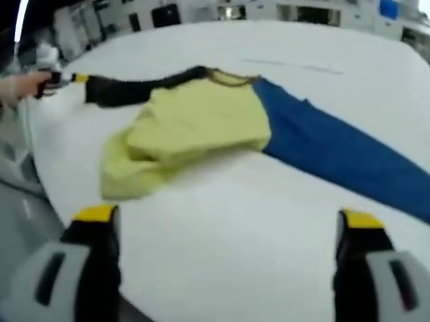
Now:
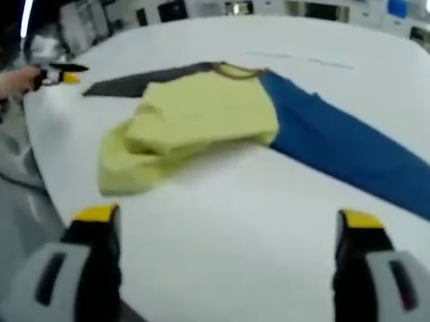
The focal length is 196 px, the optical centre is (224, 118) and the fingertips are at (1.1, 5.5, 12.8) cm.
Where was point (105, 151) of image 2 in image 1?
[107, 158]
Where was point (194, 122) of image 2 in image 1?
[191, 129]
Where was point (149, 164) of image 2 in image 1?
[149, 170]
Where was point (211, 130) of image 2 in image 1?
[208, 137]
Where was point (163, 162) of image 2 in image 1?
[162, 168]
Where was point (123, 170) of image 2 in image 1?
[124, 177]
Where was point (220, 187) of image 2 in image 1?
[217, 191]
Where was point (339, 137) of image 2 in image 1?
[330, 141]
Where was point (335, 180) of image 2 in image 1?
[327, 182]
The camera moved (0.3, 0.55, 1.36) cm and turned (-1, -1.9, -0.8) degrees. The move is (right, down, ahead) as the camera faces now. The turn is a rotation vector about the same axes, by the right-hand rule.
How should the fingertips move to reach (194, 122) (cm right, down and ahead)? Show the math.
In image 1: (191, 129)
Lens distortion: small
With the camera's turn undone = (191, 129) rotated by (1, 1.9, 0.8) degrees = (198, 125)
Parallax in x = 198 - 194 = 4 px, too small to triangulate
Depth by eye ≈ 28.7 cm
Right of the camera = (x - centre x) · depth / focal length = (194 - 224) · 28.7 / 196 = -4.4 cm
Down from the camera = (y - centre y) · depth / focal length = (122 - 118) · 28.7 / 196 = 0.6 cm
From the fingertips = (right, down, depth) - fingertips = (-4.4, 0.6, 28.7) - (1.1, 5.5, 12.8) = (-5.5, -4.9, 15.9) cm
Would the fingertips close on that exact spot? no
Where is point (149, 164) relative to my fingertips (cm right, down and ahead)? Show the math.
In image 1: (149, 170)
Lens distortion: small
With the camera's turn undone = (149, 170) rotated by (1, 1.9, 0.8) degrees = (156, 165)
Parallax in x = 156 - 149 = 7 px, too small to triangulate
Depth by eye ≈ 23.5 cm
Right of the camera ≈ -9.7 cm
Down from the camera ≈ 5.9 cm
From the fingertips = (right, down, depth) - fingertips = (-9.7, 5.9, 23.5) - (1.1, 5.5, 12.8) = (-10.8, 0.4, 10.7) cm
Would the fingertips close on that exact spot? no
